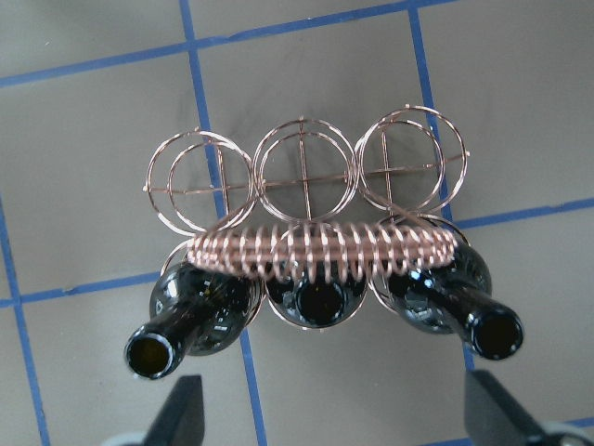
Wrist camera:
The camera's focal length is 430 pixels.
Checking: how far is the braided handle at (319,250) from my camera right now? About 14.0 cm.
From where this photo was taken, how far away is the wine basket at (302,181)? About 45.9 cm.
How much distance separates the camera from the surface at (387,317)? About 46.6 cm.
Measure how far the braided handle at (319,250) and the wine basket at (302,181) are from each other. About 32.3 cm.
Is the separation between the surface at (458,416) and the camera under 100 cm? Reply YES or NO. YES.
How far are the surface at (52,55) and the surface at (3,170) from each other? About 13.7 cm.
